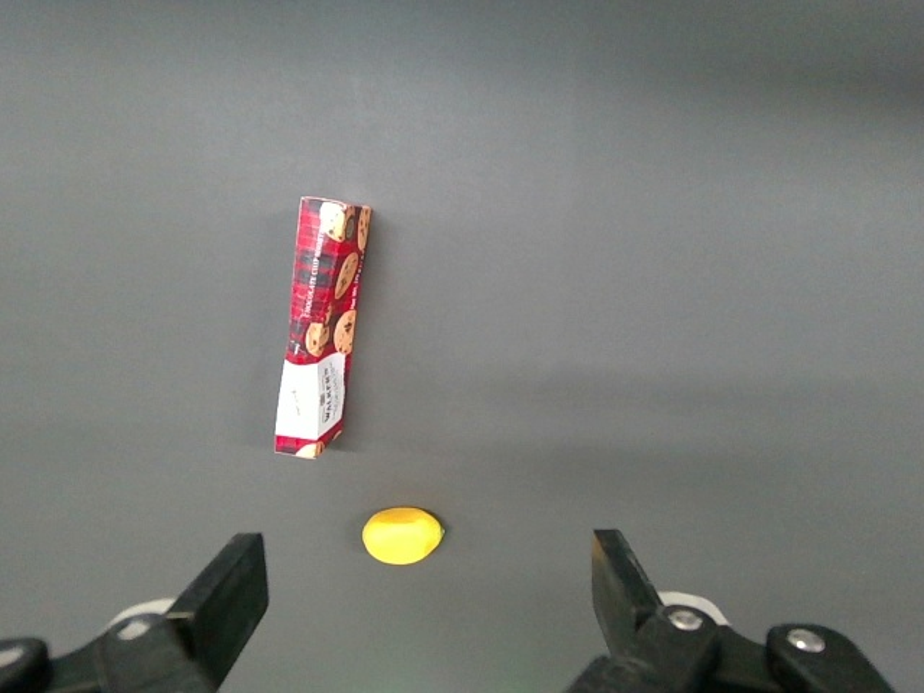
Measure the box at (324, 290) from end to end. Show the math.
Physical size ~ 22.8 cm
Endpoints: (304, 457), (336, 200)
Apparent size = sqrt((336 - 304)**2 + (457 - 200)**2) = 259 px
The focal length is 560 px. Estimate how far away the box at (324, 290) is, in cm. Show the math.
Distance from the camera = focal length * physical size / apparent size = 560 * 22.8 / 259 = 49.3 cm
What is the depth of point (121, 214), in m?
0.533
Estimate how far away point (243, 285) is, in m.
0.548
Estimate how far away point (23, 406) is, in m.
0.571
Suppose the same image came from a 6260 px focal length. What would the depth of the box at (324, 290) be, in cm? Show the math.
Distance from the camera = focal length * physical size / apparent size = 6260 * 22.8 / 259 = 551.1 cm
